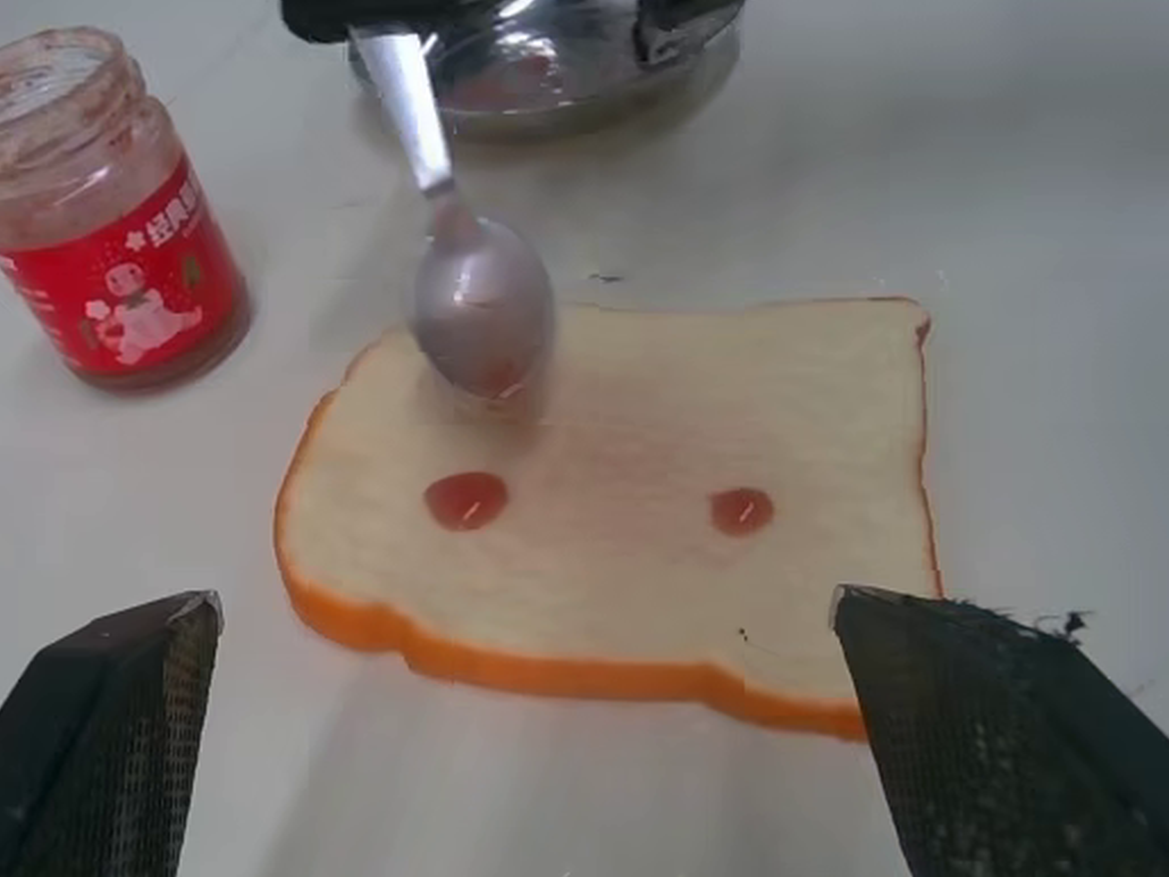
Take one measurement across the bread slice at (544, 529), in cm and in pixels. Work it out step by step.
Actual span ~ 13.4 cm
Edges: (275, 538), (928, 518)
Apparent span = sqrt((928 - 275)**2 + (538 - 518)**2) = 653 px
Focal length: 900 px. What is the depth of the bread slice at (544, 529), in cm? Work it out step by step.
Depth = focal length * actual span / apparent span = 900 * 13.4 / 653 = 18.5 cm
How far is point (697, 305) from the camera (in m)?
0.24
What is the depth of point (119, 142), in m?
0.21
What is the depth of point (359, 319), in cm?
26.2
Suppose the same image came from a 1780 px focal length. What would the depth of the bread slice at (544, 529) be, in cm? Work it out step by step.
Depth = focal length * actual span / apparent span = 1780 * 13.4 / 653 = 36.5 cm
